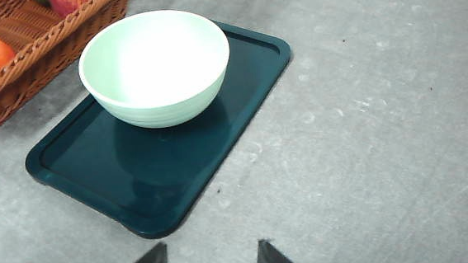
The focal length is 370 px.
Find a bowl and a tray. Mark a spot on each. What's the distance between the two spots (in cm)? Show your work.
Bowl: at (153, 68), depth ~ 38.5 cm
Tray: at (142, 176), depth ~ 32.9 cm
Gap in the image plane ~ 11.1 cm
Depth gap = 38.5 - 32.9 = 5.6 cm
Distance = sqrt(gap in the image plane**2 + depth gap**2) = sqrt(11.1**2 + 5.6**2) = 12.4 cm
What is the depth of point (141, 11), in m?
0.488
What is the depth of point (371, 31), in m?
0.432
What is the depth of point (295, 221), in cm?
29.9
